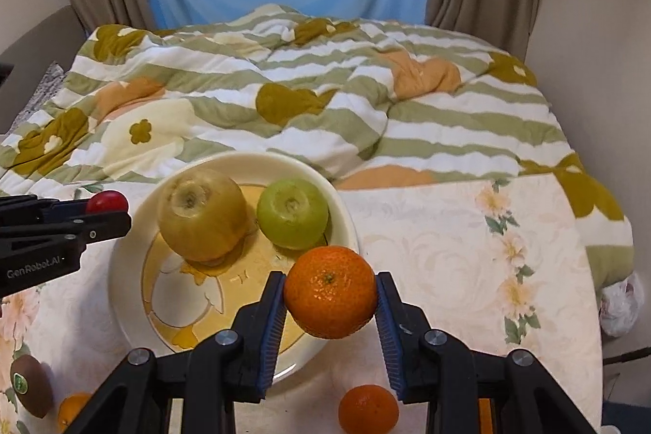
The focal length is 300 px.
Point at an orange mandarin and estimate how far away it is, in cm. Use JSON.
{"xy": [330, 297], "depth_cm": 9.8}
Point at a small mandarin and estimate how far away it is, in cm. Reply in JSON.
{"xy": [369, 411], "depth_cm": 14.1}
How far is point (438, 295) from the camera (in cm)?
20.9
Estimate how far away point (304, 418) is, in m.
0.161
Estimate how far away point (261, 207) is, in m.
0.207
